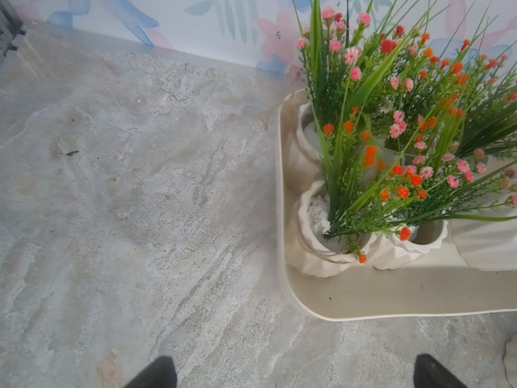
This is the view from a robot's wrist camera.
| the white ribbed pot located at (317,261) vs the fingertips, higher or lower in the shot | Higher |
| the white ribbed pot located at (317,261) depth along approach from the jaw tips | 13.8 cm |
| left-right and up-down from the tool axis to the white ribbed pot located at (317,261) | Right: 2.2 cm / down: 5.1 cm |
